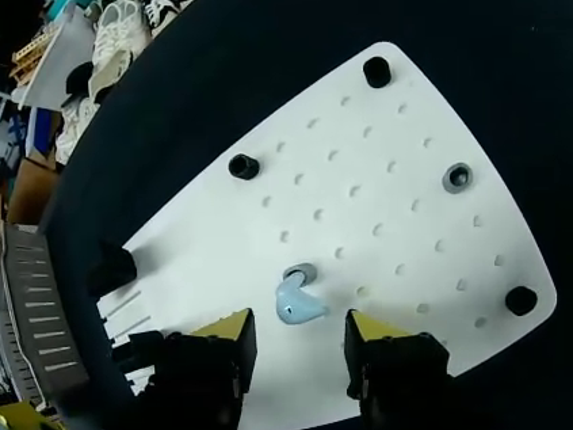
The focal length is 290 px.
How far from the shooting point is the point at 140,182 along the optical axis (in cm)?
20.2

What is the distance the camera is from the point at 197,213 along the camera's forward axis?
161 mm

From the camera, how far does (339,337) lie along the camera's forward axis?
12.2cm

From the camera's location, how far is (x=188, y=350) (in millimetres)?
84

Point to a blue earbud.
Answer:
(298, 301)

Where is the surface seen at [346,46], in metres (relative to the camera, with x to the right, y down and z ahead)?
(0.033, -0.094, 0.138)

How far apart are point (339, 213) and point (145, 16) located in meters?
0.83

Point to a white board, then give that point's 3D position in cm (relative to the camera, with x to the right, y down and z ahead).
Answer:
[404, 204], at (5.0, -0.4, 11.4)

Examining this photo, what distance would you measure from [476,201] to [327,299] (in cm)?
7.9

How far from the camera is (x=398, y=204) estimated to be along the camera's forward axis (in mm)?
115

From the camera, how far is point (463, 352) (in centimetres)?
9.8

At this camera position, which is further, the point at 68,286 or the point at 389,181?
the point at 68,286

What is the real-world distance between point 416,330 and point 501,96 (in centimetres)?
11.8

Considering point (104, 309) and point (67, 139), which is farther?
point (67, 139)

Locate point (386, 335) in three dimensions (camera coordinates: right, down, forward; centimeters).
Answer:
(3.3, 4.0, 8.5)

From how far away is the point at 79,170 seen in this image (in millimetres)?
262

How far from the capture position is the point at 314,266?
0.424 ft

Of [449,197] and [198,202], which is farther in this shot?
[198,202]

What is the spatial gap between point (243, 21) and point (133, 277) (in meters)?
0.20
